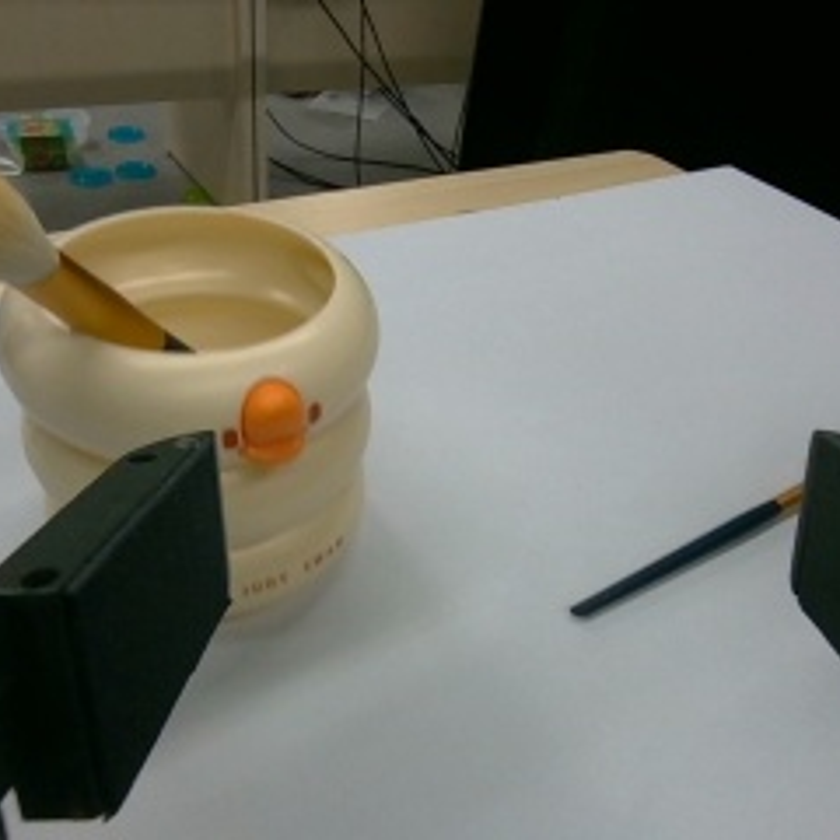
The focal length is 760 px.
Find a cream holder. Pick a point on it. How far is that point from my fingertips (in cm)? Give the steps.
Where the fingertips would meet: pixel (515, 471), depth ~ 11.4 cm
Cream holder: pixel (246, 288), depth ~ 26.0 cm
Ahead = object depth - fingertip depth = 26.0 - 11.4 = 14.6 cm
Right of the fingertips ~ -7.9 cm
Down from the fingertips ~ -5.3 cm
Straight-line distance = sqrt(ahead**2 + right**2 + down**2) = sqrt(14.6**2 + (-7.9)**2 + (-5.3)**2) = 17.4 cm
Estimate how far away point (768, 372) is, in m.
0.402
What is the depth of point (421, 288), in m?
0.418
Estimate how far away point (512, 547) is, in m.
0.282
